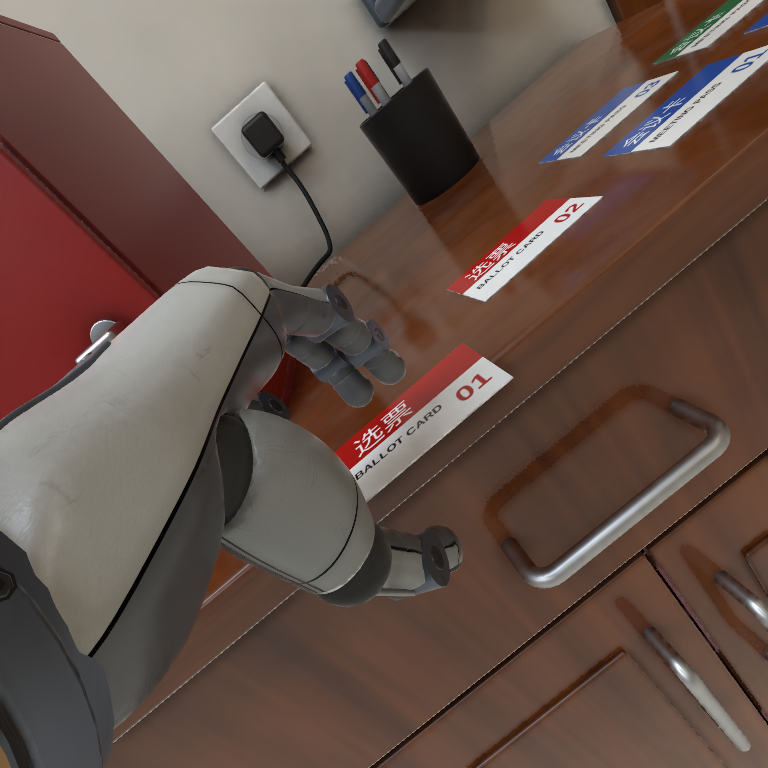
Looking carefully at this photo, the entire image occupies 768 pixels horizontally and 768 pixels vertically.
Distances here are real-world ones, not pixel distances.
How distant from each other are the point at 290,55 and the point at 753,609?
2.227 ft

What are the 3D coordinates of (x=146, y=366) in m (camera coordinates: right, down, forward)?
(-0.044, -0.003, 0.093)

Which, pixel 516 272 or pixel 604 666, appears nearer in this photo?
pixel 516 272

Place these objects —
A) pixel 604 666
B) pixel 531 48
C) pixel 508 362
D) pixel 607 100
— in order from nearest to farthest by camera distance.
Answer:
pixel 508 362
pixel 604 666
pixel 607 100
pixel 531 48

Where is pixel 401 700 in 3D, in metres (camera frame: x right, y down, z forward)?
(0.011, 0.192, 0.307)

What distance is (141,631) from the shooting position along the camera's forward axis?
7.0cm

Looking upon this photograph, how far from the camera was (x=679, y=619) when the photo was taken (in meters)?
0.342

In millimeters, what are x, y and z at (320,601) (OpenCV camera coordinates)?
(-34, 115, 268)

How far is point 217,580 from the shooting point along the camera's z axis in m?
0.242

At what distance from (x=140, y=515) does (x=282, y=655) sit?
0.239 m

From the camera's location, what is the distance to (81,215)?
27.7cm

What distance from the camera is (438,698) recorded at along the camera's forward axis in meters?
0.314

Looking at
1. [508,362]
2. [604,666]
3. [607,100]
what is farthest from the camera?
[607,100]

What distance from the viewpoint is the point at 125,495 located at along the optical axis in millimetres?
73

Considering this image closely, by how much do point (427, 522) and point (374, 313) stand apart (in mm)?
175

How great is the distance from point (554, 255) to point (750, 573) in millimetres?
264

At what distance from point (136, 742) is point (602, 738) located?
30.8 cm

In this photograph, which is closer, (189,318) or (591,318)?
(189,318)

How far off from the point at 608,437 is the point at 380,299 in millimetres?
201

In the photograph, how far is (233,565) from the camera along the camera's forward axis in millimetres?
243

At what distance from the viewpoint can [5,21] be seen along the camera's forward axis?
349mm

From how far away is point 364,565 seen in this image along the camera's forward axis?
11.9 cm

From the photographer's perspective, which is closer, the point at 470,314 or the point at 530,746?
the point at 470,314
